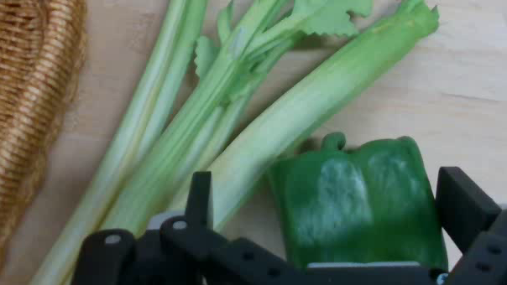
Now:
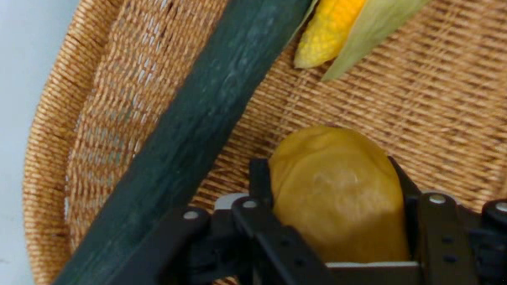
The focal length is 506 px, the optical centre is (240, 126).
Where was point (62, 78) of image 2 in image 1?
out of view
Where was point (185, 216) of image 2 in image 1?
on the gripper
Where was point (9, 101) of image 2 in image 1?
out of view
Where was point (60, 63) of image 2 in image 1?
out of view
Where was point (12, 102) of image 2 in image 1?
out of view
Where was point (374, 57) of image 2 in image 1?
out of view
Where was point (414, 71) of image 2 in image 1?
out of view
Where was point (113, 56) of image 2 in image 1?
out of view
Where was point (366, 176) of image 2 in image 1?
out of view
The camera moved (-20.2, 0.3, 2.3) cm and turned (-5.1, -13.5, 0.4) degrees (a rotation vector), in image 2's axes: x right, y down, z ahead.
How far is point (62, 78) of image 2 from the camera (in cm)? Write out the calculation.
In image 1: out of view, so can't triangulate
Estimated depth ≈ 25.6 cm
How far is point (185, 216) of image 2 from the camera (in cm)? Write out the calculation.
In image 1: it moves with the camera, so can't triangulate
Estimated depth ≈ 14.3 cm
